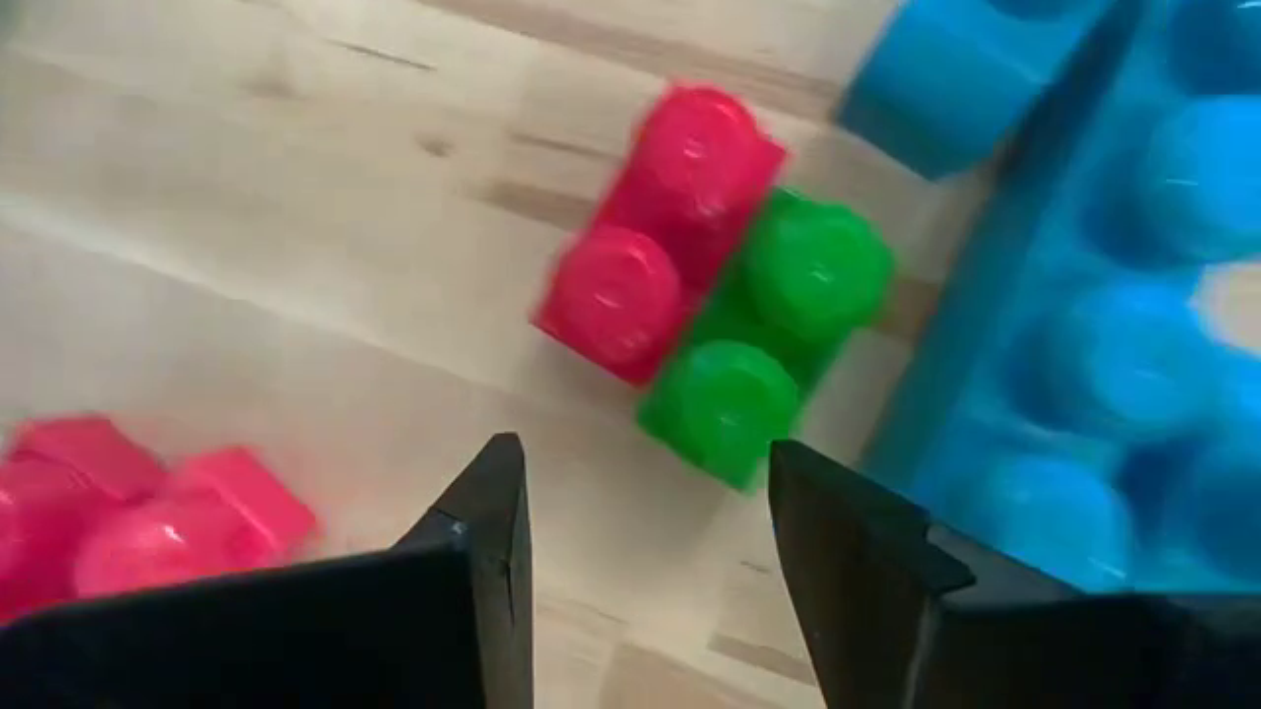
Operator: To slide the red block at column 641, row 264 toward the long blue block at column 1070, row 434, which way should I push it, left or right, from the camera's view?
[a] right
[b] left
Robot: a
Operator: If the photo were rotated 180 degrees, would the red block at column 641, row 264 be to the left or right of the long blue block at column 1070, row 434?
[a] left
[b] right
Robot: b
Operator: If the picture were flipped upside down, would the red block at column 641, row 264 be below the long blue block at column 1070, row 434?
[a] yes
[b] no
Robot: a
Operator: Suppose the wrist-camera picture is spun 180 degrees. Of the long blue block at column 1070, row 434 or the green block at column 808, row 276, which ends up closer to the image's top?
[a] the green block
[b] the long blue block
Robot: b
